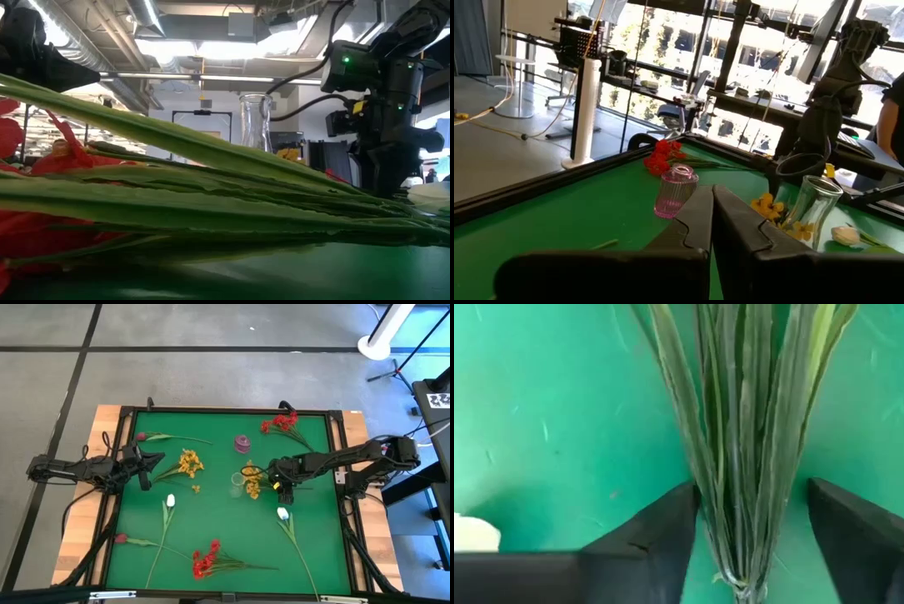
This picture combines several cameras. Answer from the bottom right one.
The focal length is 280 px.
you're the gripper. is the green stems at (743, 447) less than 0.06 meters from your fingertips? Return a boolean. True
